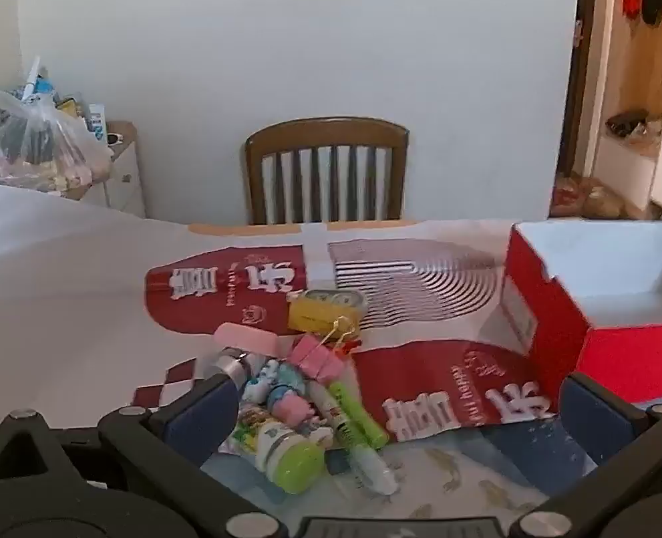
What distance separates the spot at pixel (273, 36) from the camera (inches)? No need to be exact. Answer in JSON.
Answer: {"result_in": 48}
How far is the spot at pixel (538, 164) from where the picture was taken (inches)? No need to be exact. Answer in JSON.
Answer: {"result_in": 58}
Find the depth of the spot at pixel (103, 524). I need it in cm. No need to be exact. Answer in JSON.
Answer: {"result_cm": 6}
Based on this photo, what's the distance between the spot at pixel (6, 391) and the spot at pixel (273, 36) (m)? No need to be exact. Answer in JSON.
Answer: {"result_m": 1.09}
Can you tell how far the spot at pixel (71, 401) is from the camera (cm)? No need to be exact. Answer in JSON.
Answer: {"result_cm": 46}
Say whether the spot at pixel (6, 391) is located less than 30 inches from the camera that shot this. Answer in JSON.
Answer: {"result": true}
